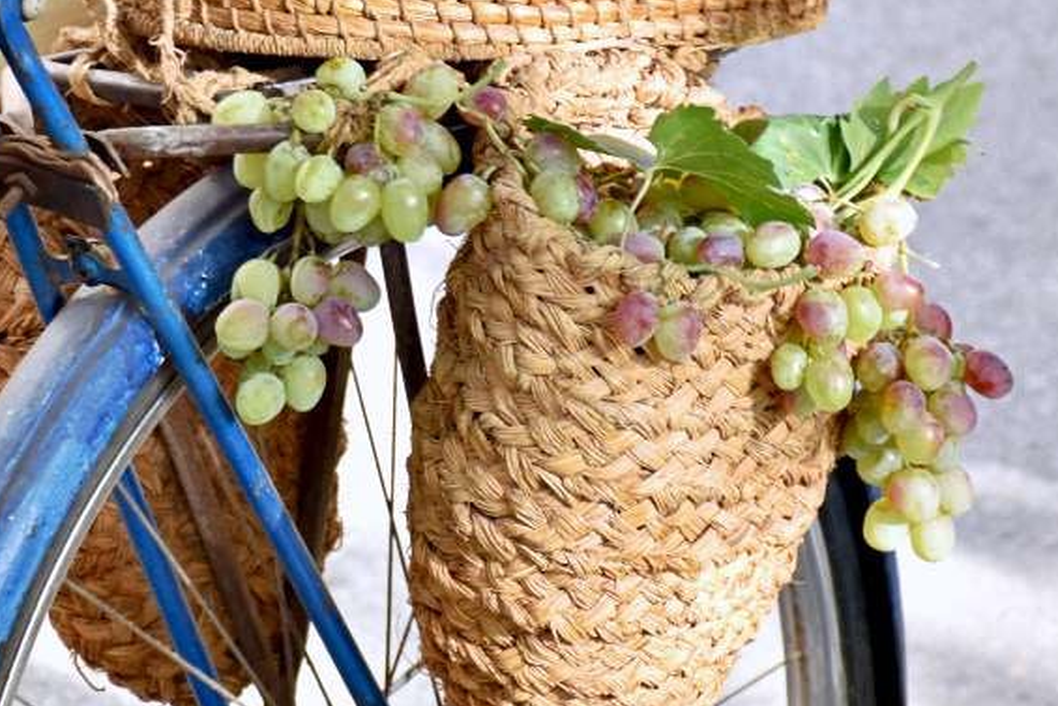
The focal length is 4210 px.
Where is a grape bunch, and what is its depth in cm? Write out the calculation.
Position in the image: (828, 326)
Endpoints: (536, 124), (972, 487)
Apparent span = √((972 − 536)² + (487 − 124)²) = 567 px
Actual span ≈ 28.3 cm
Depth = focal length × actual span ÷ apparent span = 4210 × 28.3 ÷ 567 = 210.1 cm
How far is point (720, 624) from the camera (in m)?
2.112
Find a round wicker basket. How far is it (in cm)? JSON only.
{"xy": [592, 504], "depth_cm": 203.9}
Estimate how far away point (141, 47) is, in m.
2.152
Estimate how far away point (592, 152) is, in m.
2.050
